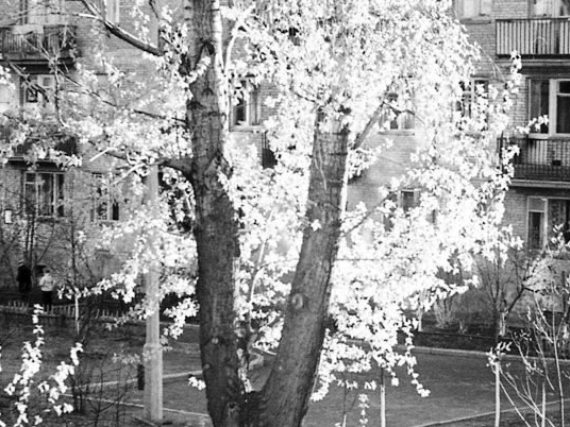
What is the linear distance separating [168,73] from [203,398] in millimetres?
11505

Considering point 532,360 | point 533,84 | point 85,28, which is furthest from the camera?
point 85,28

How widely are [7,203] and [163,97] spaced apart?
91.2 ft

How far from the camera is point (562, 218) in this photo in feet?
114

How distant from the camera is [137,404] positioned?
83.3 ft

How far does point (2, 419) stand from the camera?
76.7 ft

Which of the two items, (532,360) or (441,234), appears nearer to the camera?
(441,234)

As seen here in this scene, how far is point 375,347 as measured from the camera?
18.1 m

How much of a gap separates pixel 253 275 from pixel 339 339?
12.0 feet

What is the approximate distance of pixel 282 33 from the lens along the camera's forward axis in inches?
643

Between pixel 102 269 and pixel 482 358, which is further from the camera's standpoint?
pixel 102 269

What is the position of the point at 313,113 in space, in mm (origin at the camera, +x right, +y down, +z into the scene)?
(317, -1127, 16522)

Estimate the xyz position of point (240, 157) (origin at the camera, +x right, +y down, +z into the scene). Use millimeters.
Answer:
(-523, -662, 17509)

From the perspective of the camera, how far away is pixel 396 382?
60.2 ft

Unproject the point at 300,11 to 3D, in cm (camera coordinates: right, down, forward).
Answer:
(16, -211, 1540)

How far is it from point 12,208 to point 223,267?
29.2 meters

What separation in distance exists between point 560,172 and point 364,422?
16467 mm

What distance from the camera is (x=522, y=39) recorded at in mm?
34479

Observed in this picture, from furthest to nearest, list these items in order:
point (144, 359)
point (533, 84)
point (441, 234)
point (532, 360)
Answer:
point (533, 84) → point (532, 360) → point (144, 359) → point (441, 234)

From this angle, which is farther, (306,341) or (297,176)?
(297,176)

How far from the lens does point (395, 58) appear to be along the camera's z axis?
15269mm

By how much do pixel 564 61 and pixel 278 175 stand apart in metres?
17.8

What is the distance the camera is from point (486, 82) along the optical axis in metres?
34.8
